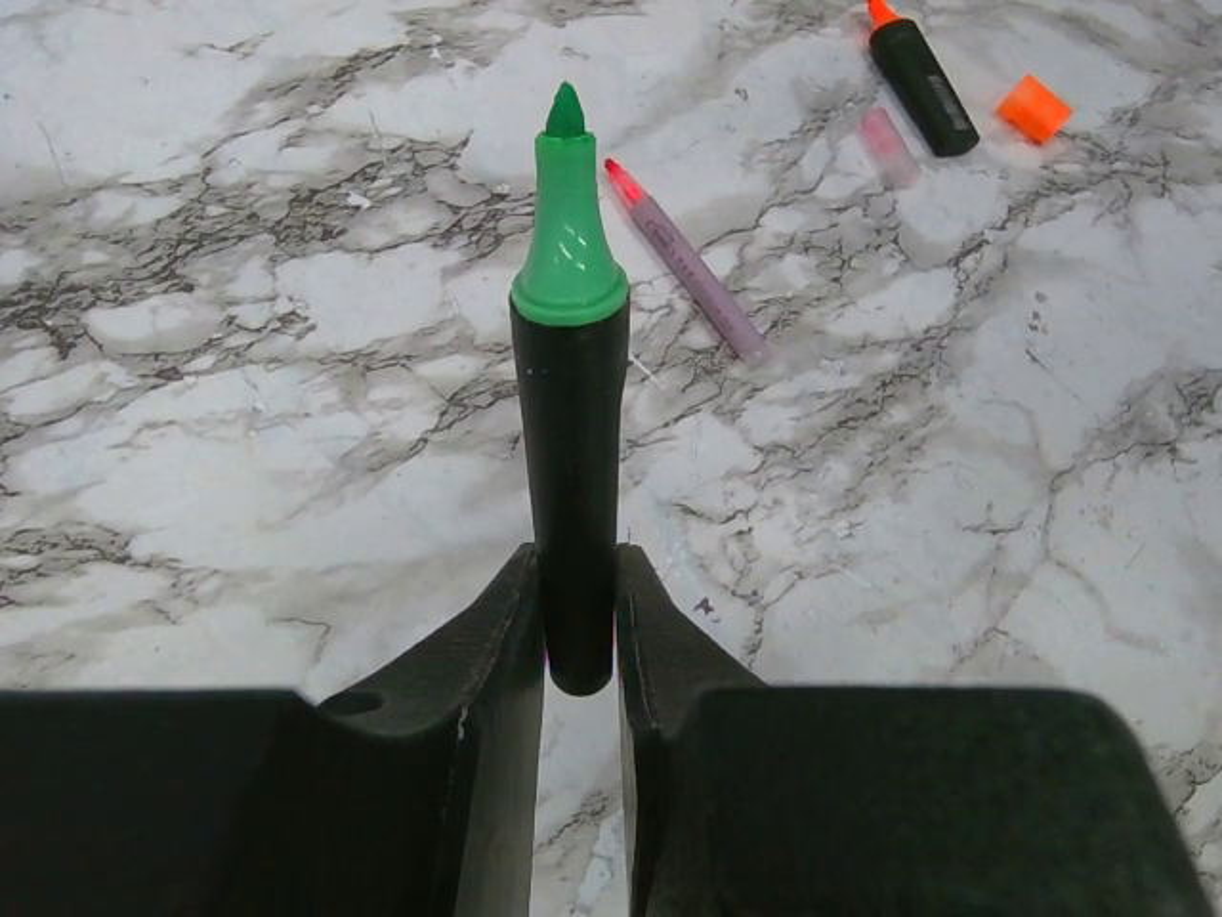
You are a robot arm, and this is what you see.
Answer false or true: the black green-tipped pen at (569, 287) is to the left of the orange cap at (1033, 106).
true

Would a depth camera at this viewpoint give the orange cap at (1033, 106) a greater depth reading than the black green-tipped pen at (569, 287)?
yes

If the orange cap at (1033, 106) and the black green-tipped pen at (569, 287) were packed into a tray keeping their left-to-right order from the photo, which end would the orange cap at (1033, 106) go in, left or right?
right

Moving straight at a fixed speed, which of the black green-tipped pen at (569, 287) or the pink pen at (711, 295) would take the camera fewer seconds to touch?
the black green-tipped pen

